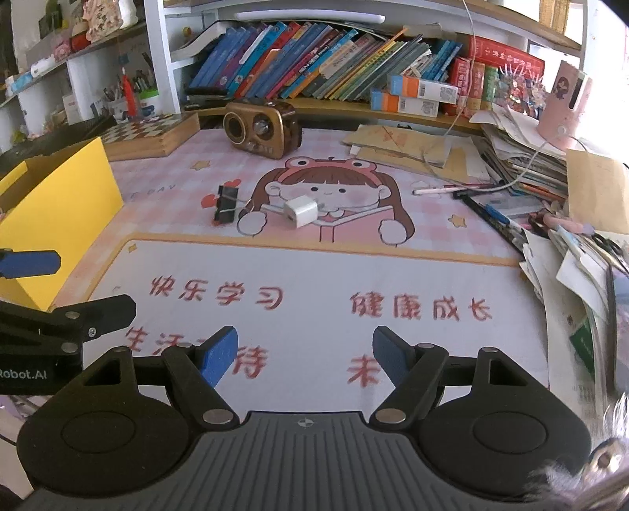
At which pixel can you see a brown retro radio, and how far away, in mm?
(259, 127), 416 mm

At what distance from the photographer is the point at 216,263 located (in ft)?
0.95

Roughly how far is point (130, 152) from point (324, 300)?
0.51 m

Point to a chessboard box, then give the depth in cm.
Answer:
(151, 131), 49.2 cm

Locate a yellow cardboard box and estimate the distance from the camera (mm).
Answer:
(55, 204), 246 mm

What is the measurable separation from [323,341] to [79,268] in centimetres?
30.8

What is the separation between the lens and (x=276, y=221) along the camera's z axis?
1.105ft

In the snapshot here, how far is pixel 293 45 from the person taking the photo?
51.2 cm

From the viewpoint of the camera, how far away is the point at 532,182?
1.161 ft

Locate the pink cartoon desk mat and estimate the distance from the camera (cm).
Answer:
(314, 275), 27.7 cm

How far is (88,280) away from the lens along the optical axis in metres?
0.28

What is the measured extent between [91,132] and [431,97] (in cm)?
81.6

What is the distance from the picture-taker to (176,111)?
22.62 inches

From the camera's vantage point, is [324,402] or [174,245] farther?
[174,245]

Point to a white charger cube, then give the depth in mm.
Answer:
[300,211], 310 mm

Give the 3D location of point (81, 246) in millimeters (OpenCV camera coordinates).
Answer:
(-288, -20, 301)

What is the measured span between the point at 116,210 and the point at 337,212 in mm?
318

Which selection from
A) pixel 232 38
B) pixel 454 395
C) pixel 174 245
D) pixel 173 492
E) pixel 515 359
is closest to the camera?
pixel 173 492

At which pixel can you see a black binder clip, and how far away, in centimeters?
[225, 204], 32.0 centimeters

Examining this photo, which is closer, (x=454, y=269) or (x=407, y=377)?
(x=407, y=377)

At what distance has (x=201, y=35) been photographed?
1.549ft

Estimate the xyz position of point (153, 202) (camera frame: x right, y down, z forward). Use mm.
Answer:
(-217, -85, 381)

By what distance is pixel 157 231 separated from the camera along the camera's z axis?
33.3 centimetres
